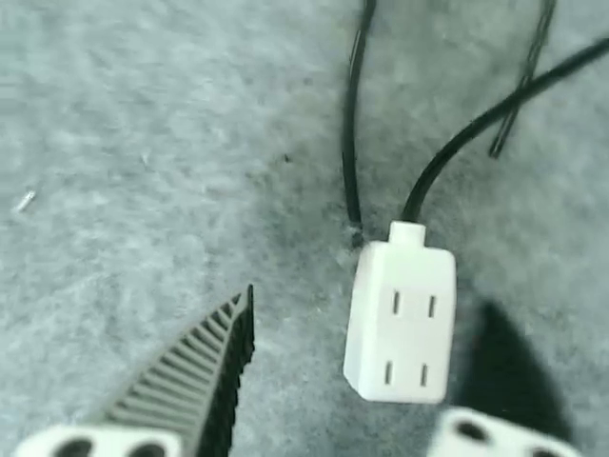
1. From this photo, how wide is the boxy white connector seen at (404, 288)? Measure in cm. Use a full sentence.
The width across the boxy white connector seen at (404, 288) works out to 3.2 centimeters.
2. The boxy white connector seen at (404, 288) — how long is it? Measure in cm. Use a full sentence.
Measured along its longest side, the boxy white connector seen at (404, 288) is about 5.5 centimeters.
3. Estimate how far from the lens the boxy white connector seen at (404, 288) is. Measure in cm. Use a full sentence.
The camera's distance to the boxy white connector seen at (404, 288) comes out to 13.1 centimeters.
